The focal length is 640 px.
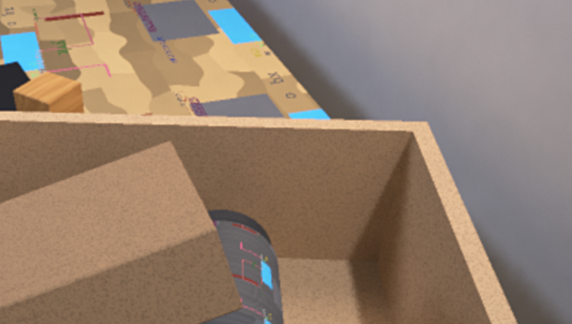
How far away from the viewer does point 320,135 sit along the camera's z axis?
1.436ft

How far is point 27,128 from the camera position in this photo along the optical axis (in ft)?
1.359

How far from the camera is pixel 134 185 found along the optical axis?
0.304 m

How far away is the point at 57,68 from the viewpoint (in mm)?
727

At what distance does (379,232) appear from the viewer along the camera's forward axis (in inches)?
19.33

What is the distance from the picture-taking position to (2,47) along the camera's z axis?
758mm

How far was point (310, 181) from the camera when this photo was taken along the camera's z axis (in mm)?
459
